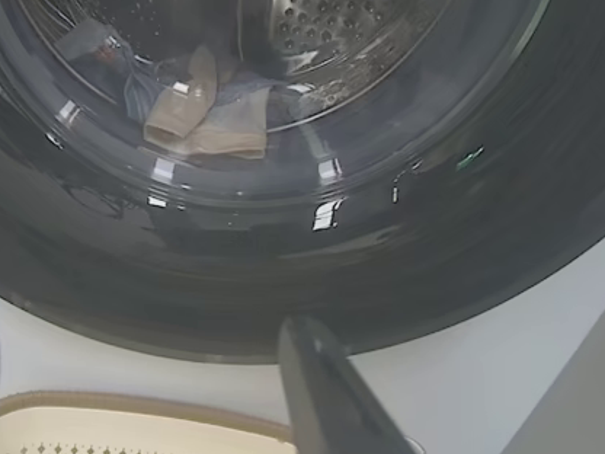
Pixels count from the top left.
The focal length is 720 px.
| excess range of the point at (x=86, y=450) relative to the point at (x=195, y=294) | 4.2 inches |
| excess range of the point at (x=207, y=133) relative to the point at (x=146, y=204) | 2.5 inches |
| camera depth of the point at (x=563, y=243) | 16.1 inches |
